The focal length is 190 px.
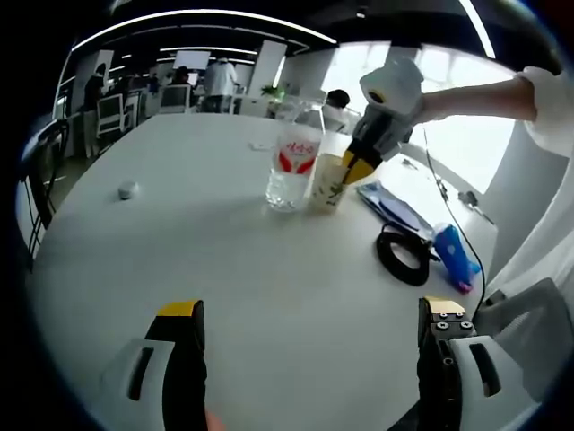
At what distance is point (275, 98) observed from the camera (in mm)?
2916

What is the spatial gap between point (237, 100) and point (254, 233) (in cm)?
313.9

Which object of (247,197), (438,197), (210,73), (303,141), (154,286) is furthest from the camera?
(210,73)

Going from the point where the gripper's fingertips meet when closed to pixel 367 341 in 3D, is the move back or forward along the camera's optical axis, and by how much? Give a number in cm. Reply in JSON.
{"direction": "forward", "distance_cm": 2.6}

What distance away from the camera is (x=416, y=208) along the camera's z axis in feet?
1.586

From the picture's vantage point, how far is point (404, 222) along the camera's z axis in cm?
36.0

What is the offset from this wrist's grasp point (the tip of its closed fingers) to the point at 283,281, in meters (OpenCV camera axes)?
(-0.019, 0.010, 0.061)

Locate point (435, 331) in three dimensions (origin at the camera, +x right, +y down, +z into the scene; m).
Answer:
(0.062, 0.052, 0.063)

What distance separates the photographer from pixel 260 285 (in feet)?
0.569

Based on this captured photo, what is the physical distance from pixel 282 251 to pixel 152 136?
1.869ft

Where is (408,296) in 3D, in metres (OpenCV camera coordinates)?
(0.136, 0.099, 0.211)

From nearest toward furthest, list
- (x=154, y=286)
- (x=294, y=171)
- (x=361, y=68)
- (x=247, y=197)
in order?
(x=154, y=286) < (x=294, y=171) < (x=247, y=197) < (x=361, y=68)

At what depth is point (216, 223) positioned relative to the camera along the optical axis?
220mm

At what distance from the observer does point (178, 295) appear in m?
0.133

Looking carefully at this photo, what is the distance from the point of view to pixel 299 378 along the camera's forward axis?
111mm

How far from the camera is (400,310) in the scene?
0.624 feet

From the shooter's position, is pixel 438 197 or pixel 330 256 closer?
pixel 330 256

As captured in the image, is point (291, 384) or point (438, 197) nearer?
point (291, 384)

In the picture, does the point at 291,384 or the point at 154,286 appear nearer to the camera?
the point at 291,384

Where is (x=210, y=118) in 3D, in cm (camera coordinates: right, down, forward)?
(-42.5, -45.6, 68.2)

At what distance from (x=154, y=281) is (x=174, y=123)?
70.4cm

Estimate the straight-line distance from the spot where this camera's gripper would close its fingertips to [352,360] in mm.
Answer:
86

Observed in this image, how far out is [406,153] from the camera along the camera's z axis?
90.75 inches

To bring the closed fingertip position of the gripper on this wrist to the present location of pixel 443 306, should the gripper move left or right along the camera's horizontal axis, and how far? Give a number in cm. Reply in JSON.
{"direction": "right", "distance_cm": 8.2}

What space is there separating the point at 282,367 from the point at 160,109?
286.1cm

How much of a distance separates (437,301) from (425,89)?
308.4 centimetres

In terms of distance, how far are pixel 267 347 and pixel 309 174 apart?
0.214m
